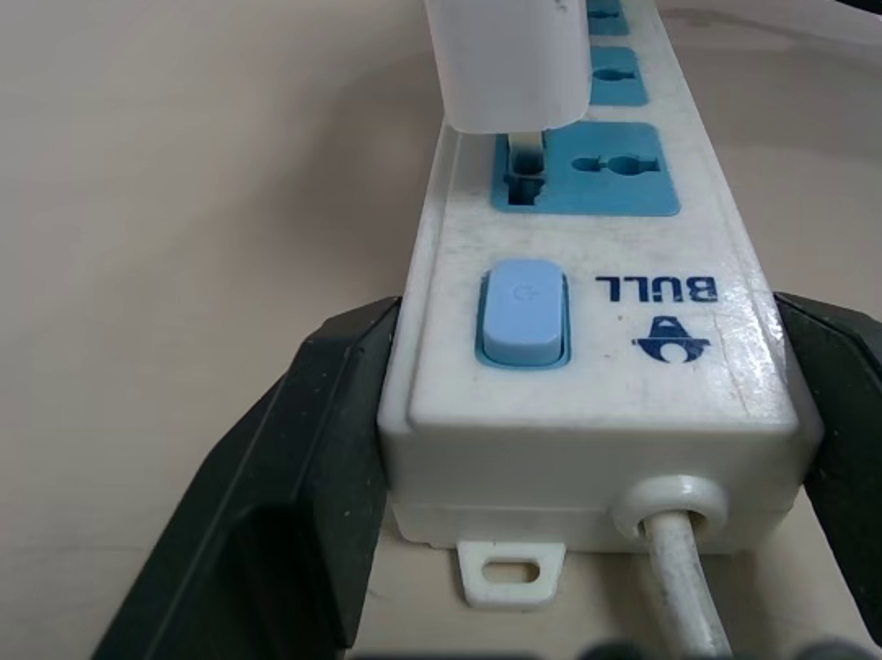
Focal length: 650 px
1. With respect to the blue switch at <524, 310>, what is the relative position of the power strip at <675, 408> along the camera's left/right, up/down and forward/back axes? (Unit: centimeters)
right 1.9cm, down 1.2cm and back 0.8cm
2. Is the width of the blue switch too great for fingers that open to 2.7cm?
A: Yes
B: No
B
